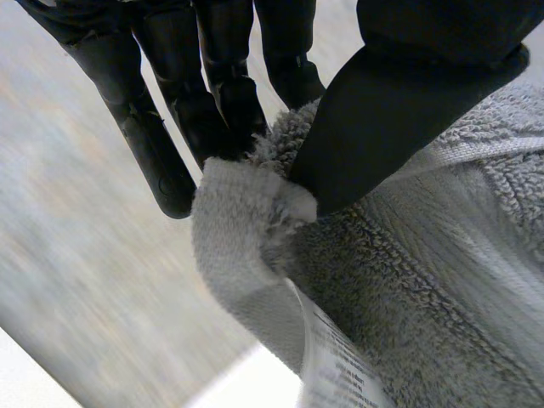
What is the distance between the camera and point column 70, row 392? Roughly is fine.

53 cm

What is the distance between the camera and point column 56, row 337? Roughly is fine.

52 cm

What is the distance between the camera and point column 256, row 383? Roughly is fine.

51 cm

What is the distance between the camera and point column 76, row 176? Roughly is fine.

51 cm

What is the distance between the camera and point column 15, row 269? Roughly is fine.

50 cm

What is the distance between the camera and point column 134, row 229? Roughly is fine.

54 cm

